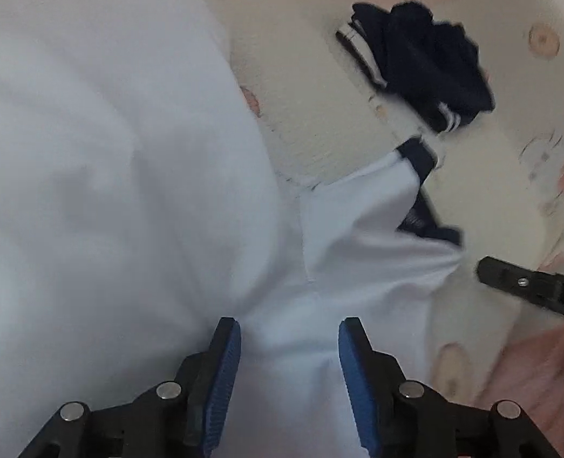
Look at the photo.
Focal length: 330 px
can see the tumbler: no
the spot at pixel (x=48, y=344) observed depth: 9.0 cm
white garment in frame: yes
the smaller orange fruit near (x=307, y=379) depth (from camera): can't see any smaller orange fruit
